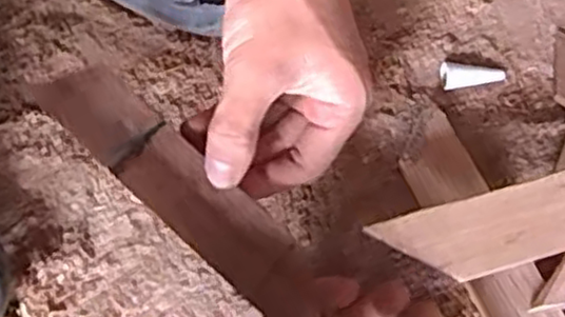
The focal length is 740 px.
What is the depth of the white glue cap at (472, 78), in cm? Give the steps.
Opposite edges: (439, 76), (506, 76)
Physical size ≈ 3.9 cm
Size in the image = 506 − 439 = 67 px
Depth = focal length × physical size ÷ size in the image = 740 × 3.9 ÷ 67 = 43.1 cm
